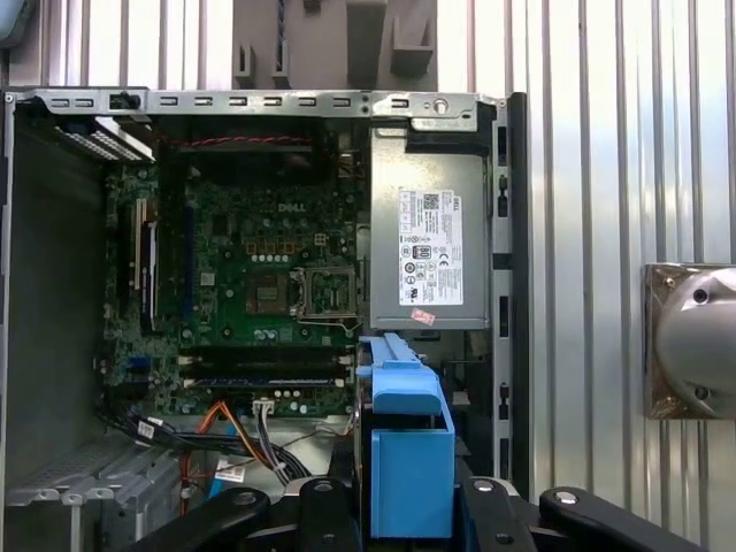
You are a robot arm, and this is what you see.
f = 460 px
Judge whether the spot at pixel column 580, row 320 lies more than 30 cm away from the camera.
yes
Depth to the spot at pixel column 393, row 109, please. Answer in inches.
around 11.6 in
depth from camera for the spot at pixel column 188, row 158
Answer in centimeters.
around 32.0 cm
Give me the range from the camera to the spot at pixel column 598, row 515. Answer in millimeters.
around 101 mm
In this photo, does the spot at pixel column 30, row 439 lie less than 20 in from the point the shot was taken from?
yes
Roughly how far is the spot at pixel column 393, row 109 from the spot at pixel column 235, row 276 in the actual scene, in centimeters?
around 23.1 cm
